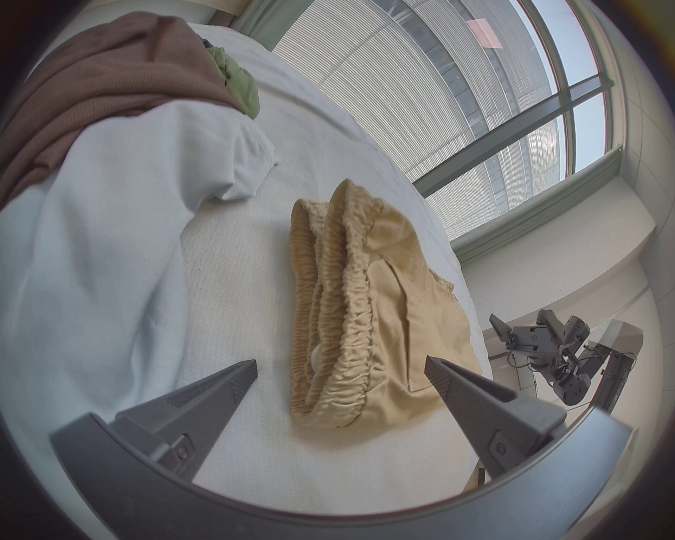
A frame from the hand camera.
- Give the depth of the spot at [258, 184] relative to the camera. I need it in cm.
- Its depth is about 13.6 cm.
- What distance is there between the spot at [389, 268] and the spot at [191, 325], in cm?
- Looks like 14.5 cm.
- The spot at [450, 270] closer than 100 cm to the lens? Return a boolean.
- true
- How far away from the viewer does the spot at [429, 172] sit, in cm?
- 120.1 cm, roughly.
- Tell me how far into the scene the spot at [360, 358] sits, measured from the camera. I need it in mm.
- 90 mm from the camera.
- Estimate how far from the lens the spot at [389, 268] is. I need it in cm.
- About 15.3 cm from the camera.
